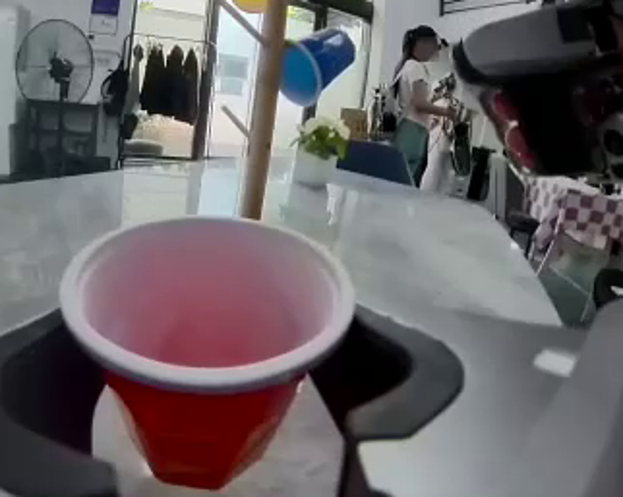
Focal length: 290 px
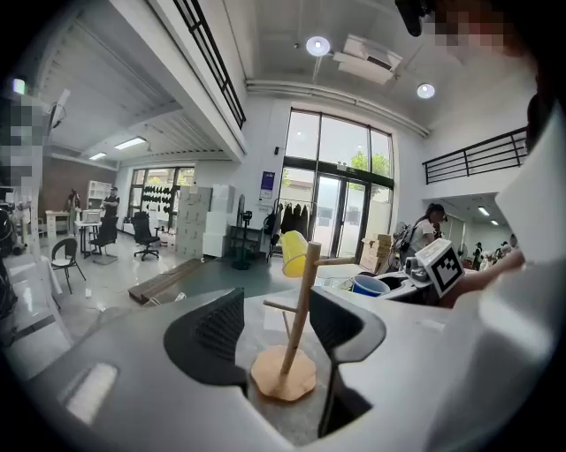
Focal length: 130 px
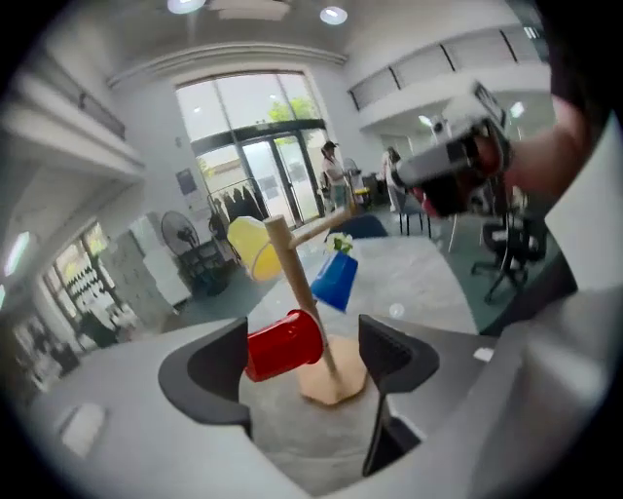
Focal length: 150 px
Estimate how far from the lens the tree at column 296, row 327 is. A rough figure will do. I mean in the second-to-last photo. 0.2m
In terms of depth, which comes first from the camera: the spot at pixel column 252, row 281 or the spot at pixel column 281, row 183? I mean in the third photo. The spot at pixel column 252, row 281
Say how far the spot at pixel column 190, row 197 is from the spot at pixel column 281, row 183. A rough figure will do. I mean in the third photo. 2.0m
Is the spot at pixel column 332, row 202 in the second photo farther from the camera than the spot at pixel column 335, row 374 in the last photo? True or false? True
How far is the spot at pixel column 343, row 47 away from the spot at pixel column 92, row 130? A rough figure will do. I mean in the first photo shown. 3.0m
